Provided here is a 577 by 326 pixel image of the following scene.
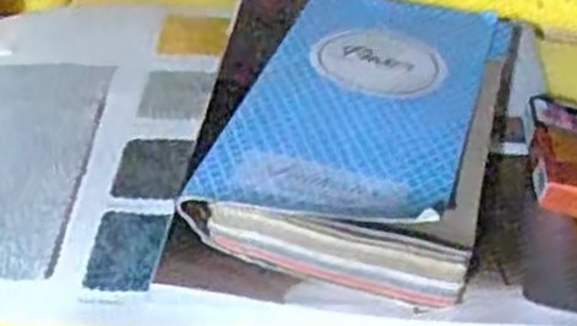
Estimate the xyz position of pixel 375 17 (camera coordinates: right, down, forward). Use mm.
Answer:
(53, -88, 553)

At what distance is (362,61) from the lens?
51.4 centimetres

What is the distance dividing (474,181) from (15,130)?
252 mm

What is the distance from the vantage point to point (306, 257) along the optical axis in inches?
16.19

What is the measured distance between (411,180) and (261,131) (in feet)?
0.26

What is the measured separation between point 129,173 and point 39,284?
8.6 cm

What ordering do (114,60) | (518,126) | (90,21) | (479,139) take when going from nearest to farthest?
(479,139) < (518,126) < (114,60) < (90,21)

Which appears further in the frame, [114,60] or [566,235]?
[114,60]

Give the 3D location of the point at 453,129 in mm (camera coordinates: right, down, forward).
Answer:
(85, -17, 464)

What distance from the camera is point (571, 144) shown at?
0.47m

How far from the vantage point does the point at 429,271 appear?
15.47 inches

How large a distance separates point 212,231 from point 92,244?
64 millimetres

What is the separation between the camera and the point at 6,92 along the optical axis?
1.803 feet

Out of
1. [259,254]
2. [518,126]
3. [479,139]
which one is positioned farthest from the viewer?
[518,126]

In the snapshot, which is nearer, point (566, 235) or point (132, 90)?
point (566, 235)

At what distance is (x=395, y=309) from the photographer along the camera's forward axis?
408 mm

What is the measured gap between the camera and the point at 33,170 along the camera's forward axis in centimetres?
48.2

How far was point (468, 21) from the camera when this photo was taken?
55.5 cm

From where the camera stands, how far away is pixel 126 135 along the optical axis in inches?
20.19

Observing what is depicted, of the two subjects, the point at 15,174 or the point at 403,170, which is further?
the point at 15,174

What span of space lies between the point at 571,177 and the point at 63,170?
263mm

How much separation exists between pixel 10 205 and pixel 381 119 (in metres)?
0.19

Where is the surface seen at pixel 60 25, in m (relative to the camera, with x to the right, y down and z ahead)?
(-0.156, -0.094, 0.636)
